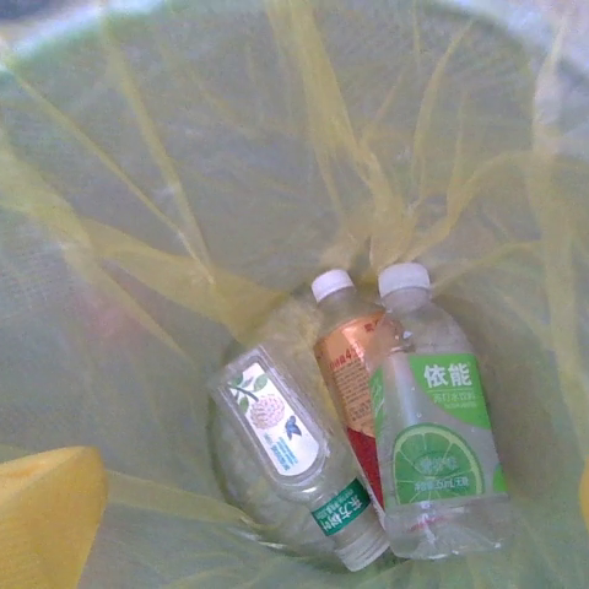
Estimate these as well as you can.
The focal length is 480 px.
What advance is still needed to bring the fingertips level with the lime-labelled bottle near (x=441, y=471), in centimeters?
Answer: 9.9 cm
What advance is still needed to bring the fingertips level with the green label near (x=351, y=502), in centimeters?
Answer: 15.4 cm
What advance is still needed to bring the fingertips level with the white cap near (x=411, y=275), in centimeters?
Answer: 20.6 cm
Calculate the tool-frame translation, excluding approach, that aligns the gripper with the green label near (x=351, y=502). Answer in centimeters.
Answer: Right by 0.6 cm; down by 19.1 cm
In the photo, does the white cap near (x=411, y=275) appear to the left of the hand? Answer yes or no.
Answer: No
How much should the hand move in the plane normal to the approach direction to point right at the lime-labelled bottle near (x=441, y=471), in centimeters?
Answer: Right by 4.7 cm; down by 10.6 cm
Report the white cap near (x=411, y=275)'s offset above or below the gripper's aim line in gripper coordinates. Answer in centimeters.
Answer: Down by 5.1 cm
